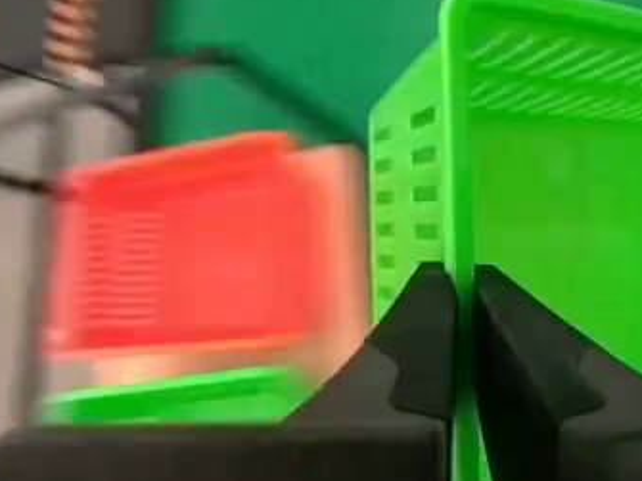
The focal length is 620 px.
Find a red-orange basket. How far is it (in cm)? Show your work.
Pixel: (186, 257)
Endpoints: (56, 248), (321, 239)
Apparent size = √((321 - 56)² + (248 - 239)²) = 265 px
Real size ≈ 15.8 cm
Depth = focal length × real size / apparent size = 620 × 15.8 / 265 = 37.0 cm
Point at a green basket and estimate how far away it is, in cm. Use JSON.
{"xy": [629, 152], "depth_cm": 19.4}
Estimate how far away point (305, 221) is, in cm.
36.8
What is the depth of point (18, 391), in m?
1.58
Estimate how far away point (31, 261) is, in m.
1.67
